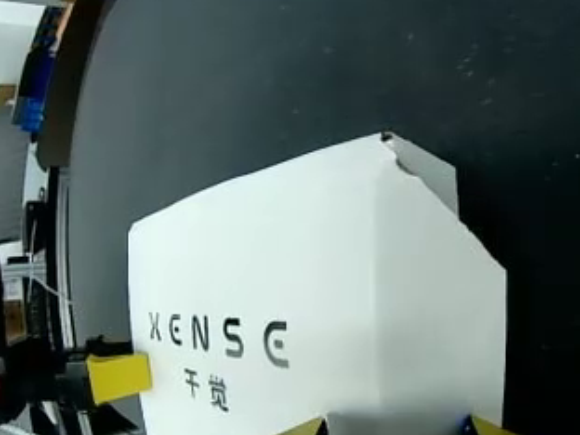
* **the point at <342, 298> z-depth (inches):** 4.4
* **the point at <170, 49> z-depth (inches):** 13.5
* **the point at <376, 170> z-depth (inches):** 4.2
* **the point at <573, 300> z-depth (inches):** 3.6
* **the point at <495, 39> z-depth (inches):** 4.6
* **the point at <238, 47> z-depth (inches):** 9.6
